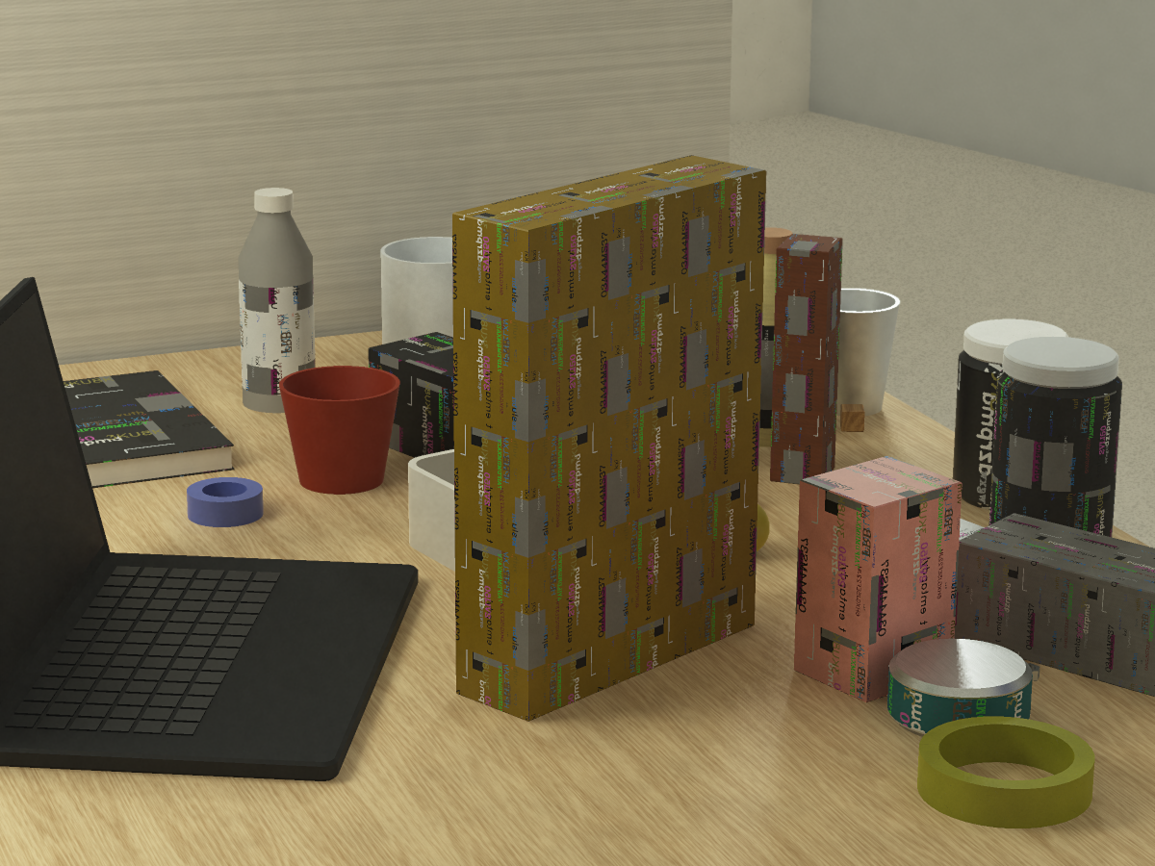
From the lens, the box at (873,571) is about 6 ft away.
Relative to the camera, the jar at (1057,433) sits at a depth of 6 ft.
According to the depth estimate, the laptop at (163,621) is 6 ft from the camera.
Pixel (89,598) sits 6 ft from the camera.
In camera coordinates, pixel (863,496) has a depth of 6 ft.
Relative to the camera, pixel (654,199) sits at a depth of 6 ft.
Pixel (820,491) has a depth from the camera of 6 ft.
